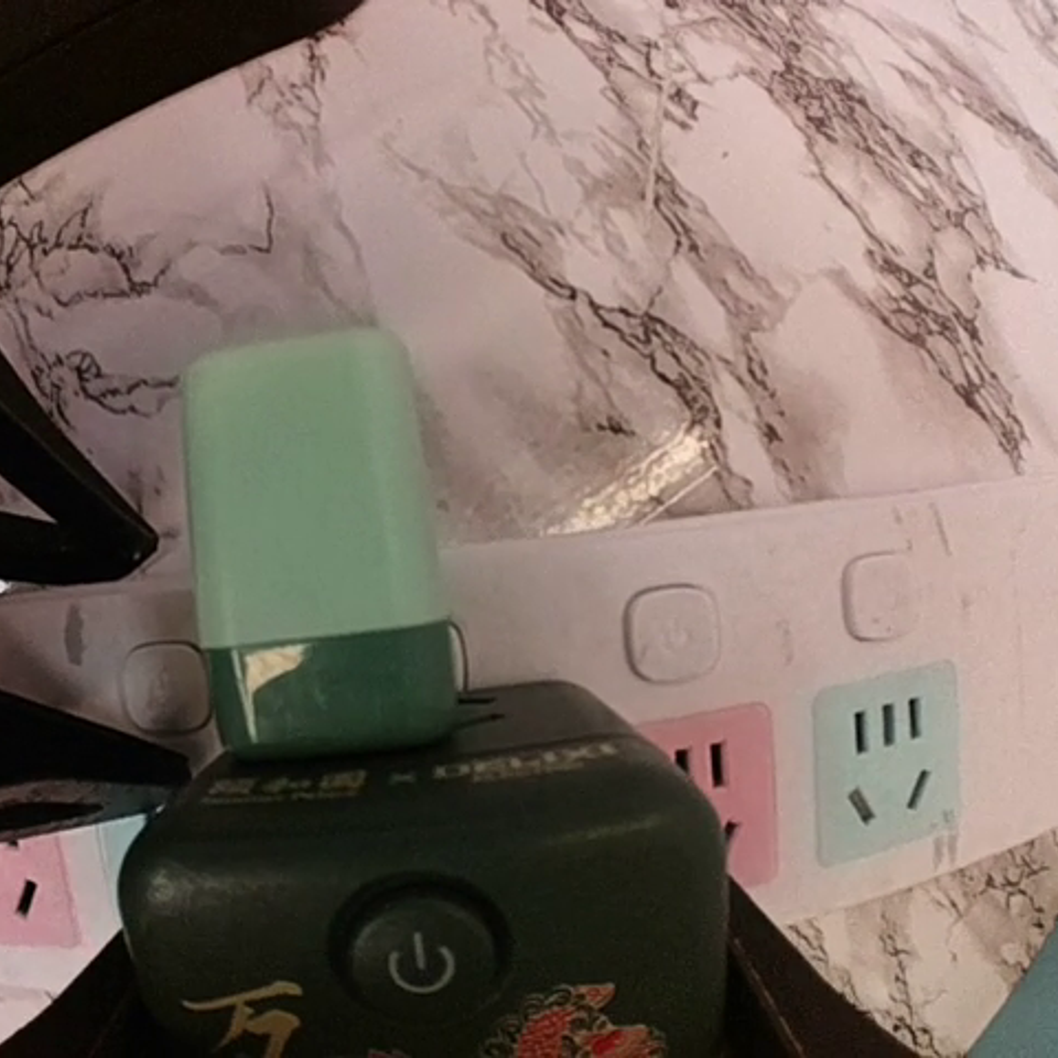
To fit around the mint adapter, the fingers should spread 2.6 cm.
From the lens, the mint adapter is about 7.6 cm away.
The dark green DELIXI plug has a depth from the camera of 5.8 cm.
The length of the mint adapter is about 4.3 cm.
